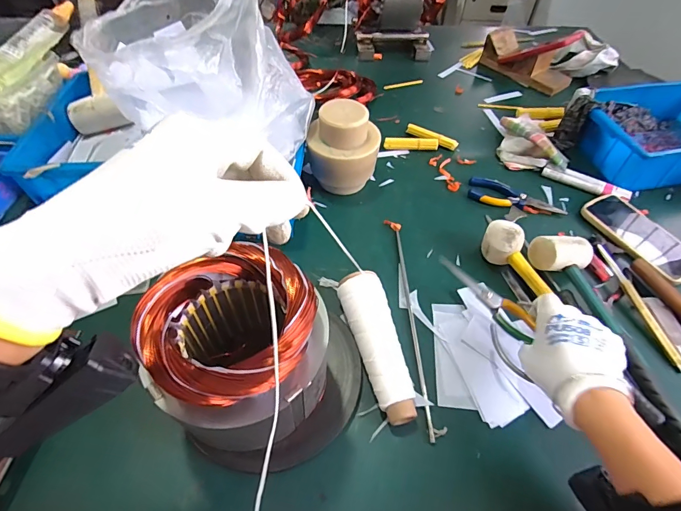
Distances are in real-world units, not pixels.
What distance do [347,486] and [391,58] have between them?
3.024ft

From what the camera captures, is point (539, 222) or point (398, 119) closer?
point (539, 222)

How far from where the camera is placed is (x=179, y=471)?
383 mm

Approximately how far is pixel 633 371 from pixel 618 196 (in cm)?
32.9

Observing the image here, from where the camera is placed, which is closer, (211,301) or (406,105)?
(211,301)

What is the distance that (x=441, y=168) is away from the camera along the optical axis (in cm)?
67.0

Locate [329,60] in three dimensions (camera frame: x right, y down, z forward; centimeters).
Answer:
(-2.4, -46.2, 90.9)

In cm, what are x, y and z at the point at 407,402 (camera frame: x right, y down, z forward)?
(7.0, 15.2, 39.5)

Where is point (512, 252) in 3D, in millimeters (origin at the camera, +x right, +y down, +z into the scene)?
(231, -4, 502)

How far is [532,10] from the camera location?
7.027 ft

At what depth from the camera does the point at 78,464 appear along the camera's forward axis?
0.385m

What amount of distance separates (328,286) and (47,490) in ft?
1.132

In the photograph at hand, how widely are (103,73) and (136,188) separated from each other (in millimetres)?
351

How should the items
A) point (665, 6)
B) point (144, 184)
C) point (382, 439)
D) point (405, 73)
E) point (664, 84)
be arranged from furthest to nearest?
point (665, 6) → point (405, 73) → point (664, 84) → point (382, 439) → point (144, 184)

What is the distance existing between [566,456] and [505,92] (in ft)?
2.484

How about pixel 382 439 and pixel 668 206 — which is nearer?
pixel 382 439

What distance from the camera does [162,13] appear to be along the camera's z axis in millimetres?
528

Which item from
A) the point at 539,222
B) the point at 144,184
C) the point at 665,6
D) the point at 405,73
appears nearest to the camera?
the point at 144,184

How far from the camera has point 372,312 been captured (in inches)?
17.45

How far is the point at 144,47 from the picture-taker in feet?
1.338

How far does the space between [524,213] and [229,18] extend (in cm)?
48.4

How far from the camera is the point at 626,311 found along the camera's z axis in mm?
497

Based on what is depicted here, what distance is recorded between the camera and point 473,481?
379 mm
